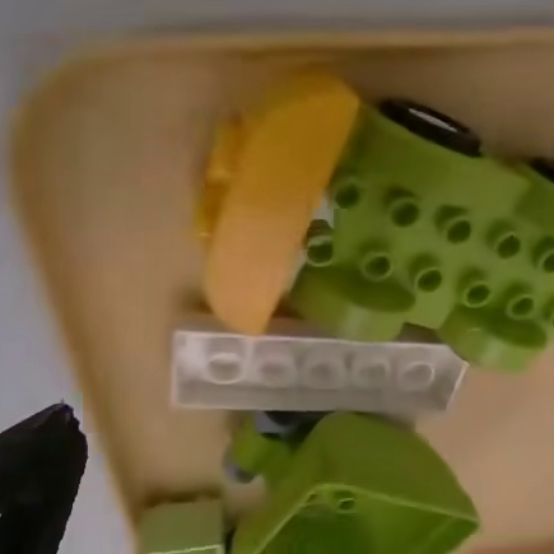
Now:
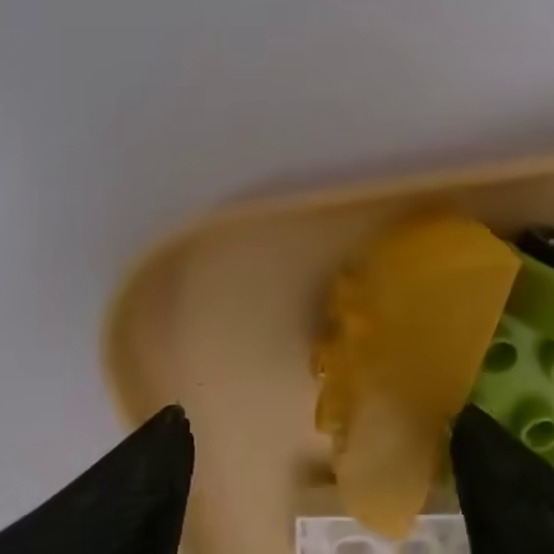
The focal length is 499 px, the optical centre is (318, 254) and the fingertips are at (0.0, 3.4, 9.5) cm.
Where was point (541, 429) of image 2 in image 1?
[377, 262]
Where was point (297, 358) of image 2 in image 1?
[184, 197]
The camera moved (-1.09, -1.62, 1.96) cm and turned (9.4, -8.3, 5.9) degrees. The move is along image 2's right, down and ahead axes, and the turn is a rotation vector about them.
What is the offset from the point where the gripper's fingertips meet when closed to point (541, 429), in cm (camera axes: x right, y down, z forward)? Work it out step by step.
In image 1: (377, 262)
Lens distortion: small
With the camera's turn undone = (377, 262) rotated by (-9.4, 8.3, -5.9) degrees = (459, 336)
Disparity in y = 336 - 429 = -93 px
Pixels from centre = 336 - 254 = 82 px
Depth = (focal length * move down - pixels from centre * move ahead) / disparity = (499 * (-1.62) - 82 * 1.96) / (-93) = (-808.38 - 160.72) / (-93) = -969.1 / (-93) = 10.4 cm
Right of the camera = (x - centre x) * depth / focal length = (541 - 318) * 10.4 / 499 = 4.6 cm
Down from the camera = (y - centre y) * depth / focal length = (429 - 254) * 10.4 / 499 = 3.6 cm
Offset = (right, down, depth) - fingertips = (4.6, 3.6, 10.4) - (0.0, 3.4, 9.5) = (4.6, 0.2, 0.9) cm
Is that point where the fingertips would close? maybe
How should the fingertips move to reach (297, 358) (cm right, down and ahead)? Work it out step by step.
In image 1: (184, 197)
Lens distortion: small
With the camera's turn undone = (184, 197) rotated by (-9.4, 8.3, -5.9) degrees = (259, 290)
Disparity in y = 290 - 358 = -68 px
Pixels from centre = 290 - 254 = 36 px
Depth = (focal length * move down - pixels from centre * move ahead) / disparity = (499 * (-1.62) - 36 * 1.96) / (-68) = (-808.38 - 70.56) / (-68) = -878.94 / (-68) = 12.9 cm
Right of the camera = (x - centre x) * depth / focal length = (297 - 318) * 12.9 / 499 = -0.5 cm
Down from the camera = (y - centre y) * depth / focal length = (358 - 254) * 12.9 / 499 = 2.7 cm
Offset = (right, down, depth) - fingertips = (-0.5, 2.7, 12.9) - (0.0, 3.4, 9.5) = (-0.5, -0.7, 3.4) cm
Is that point where the fingertips would close? no
